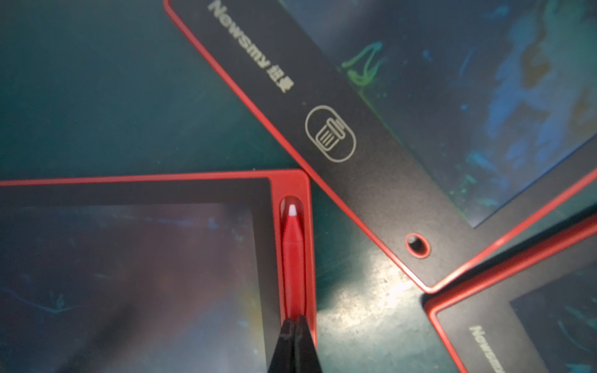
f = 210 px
distance from fingertips to the stylus at (293, 241) = 1.4 inches.
hand lateral shift for the tablet at (141, 273) = Left: 2.9 inches.
forward gap from the jaw tips along the approach axis to the tablet at (141, 273) = 0.5 inches.
Vertical direction from the tool axis to the tablet at (141, 273) in wrist view = Up.
